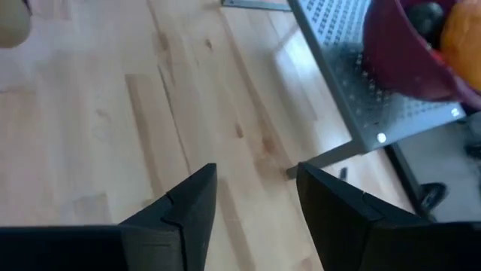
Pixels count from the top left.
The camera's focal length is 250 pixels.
How far away is the fruit at 461,31 from the hand's fingertips, in millimetres? No need to be exact. Tell me briefly.
Right now, the fruit at 461,31 is 252 millimeters from the gripper tips.
